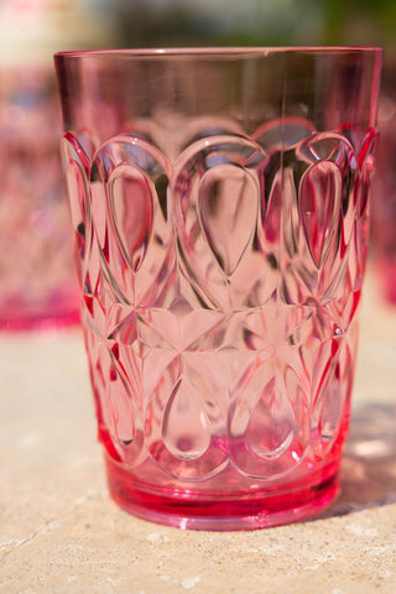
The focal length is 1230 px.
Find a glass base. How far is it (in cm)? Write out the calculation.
Pixel: (219, 505)
Endpoints: (110, 495), (328, 505)
Size in the image = √((328 - 110)² + (505 - 495)²) = 218 px
Physical size ≈ 5.9 cm
Depth = focal length · physical size / size in the image = 1230 · 5.9 / 218 = 33.3 cm
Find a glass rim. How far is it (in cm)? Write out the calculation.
Pixel: (224, 51)
Endpoints: (56, 53), (383, 48)
Size in the image = √((383 - 56)² + (53 - 48)²) = 327 px
Physical size ≈ 8.0 cm
Depth = focal length · physical size / size in the image = 1230 · 8.0 / 327 = 30.1 cm
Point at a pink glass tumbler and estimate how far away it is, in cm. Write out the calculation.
Pixel: (219, 271)
Endpoints: (219, 52), (223, 527)
Size in the image = √((223 - 219)² + (527 - 52)²) = 475 px
Physical size ≈ 12.4 cm
Depth = focal length · physical size / size in the image = 1230 · 12.4 / 475 = 32.1 cm
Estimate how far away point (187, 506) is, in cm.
32.9
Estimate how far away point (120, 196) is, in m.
0.318
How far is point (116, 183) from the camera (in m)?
0.318
